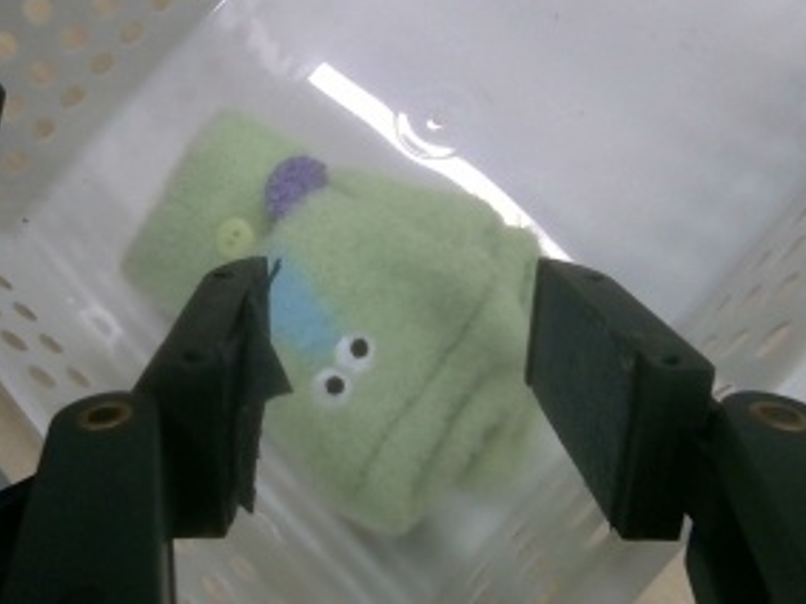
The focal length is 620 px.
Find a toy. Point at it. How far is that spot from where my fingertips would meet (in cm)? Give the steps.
Where the fingertips would meet: at (392, 309), depth ≈ 11.2 cm
Toy: at (383, 331), depth ≈ 15.3 cm
Forward = object depth − fingertip depth = 15.3 − 11.2 = 4.1 cm
Right of the fingertips ≈ 0.1 cm
Down from the fingertips ≈ 0.9 cm
Total distance = √(forward² + right² + down²) = √(4.1² + 0.1² + 0.9²) = 4.2 cm
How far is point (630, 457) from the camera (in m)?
0.07
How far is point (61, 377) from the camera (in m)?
0.18
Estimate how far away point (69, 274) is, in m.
0.22
